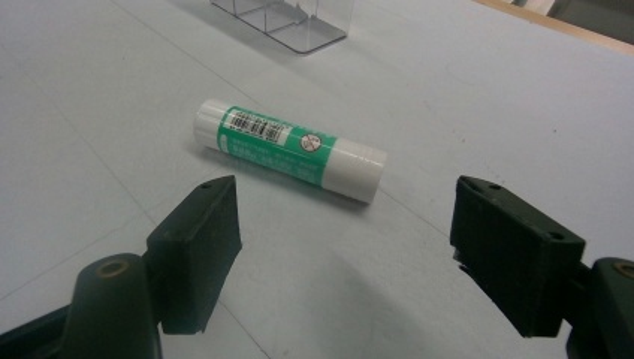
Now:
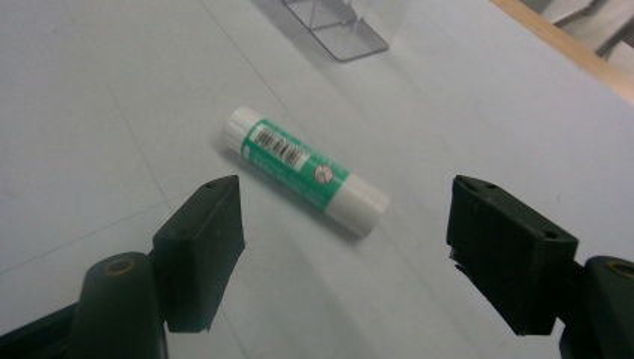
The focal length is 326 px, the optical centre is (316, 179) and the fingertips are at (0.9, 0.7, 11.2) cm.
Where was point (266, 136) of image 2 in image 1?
[241, 121]
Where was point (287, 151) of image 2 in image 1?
[266, 130]
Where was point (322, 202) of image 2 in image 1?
[316, 173]
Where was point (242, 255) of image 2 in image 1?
[240, 254]
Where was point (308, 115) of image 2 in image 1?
[282, 106]
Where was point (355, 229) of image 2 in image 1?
[357, 195]
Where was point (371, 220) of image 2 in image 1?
[372, 179]
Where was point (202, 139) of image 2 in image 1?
[175, 146]
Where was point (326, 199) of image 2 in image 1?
[319, 168]
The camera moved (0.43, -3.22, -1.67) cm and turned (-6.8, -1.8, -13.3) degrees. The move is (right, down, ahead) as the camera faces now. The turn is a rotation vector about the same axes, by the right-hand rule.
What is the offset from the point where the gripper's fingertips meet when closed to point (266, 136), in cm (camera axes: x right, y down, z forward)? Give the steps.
Match in image 1: (241, 121)
Lens distortion: small
With the camera's turn undone = (241, 121) rotated by (6.8, 1.8, 13.3) degrees = (270, 66)
Disparity in y = 66 - 136 = -70 px
Pixels from centre = 66 - 179 = -113 px
Depth = (focal length * move down - pixels from centre * move ahead) / disparity = (326 * (-3.22) - (-113) * (-1.67)) / (-70) = (-1049.72 - 188.71) / (-70) = -1238.43 / (-70) = 17.7 cm
Right of the camera = (x - centre x) * depth / focal length = (266 - 316) * 17.7 / 326 = -2.7 cm
Down from the camera = (y - centre y) * depth / focal length = (136 - 179) * 17.7 / 326 = -2.3 cm
Offset = (right, down, depth) - fingertips = (-2.7, -2.3, 17.7) - (0.9, 0.7, 11.2) = (-3.6, -3.0, 6.5) cm
If I closed now, would that point be between the fingertips? no
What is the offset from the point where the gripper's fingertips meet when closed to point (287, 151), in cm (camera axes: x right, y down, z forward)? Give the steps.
Match in image 1: (266, 130)
Lens distortion: small
With the camera's turn undone = (266, 130) rotated by (6.8, 1.8, 13.3) degrees = (293, 81)
Disparity in y = 81 - 151 = -70 px
Pixels from centre = 81 - 179 = -98 px
Depth = (focal length * move down - pixels from centre * move ahead) / disparity = (326 * (-3.22) - (-98) * (-1.67)) / (-70) = (-1049.72 - 163.66) / (-70) = -1213.38 / (-70) = 17.3 cm
Right of the camera = (x - centre x) * depth / focal length = (287 - 316) * 17.3 / 326 = -1.5 cm
Down from the camera = (y - centre y) * depth / focal length = (151 - 179) * 17.3 / 326 = -1.5 cm
Offset = (right, down, depth) - fingertips = (-1.5, -1.5, 17.3) - (0.9, 0.7, 11.2) = (-2.4, -2.2, 6.1) cm
If I closed now, would that point be between the fingertips? no
